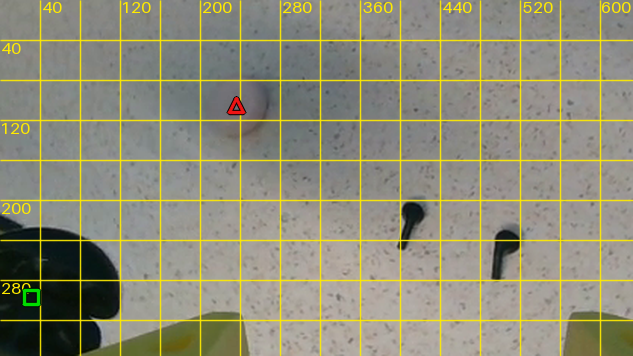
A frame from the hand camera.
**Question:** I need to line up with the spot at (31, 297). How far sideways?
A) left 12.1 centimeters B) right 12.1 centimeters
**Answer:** A)

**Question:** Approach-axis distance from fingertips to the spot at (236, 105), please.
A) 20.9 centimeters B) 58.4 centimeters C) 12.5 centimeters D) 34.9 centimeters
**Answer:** D)

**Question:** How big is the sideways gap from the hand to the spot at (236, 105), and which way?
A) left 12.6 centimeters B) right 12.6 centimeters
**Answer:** A)

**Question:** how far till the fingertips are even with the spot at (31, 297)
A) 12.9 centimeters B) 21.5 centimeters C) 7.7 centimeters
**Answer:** C)

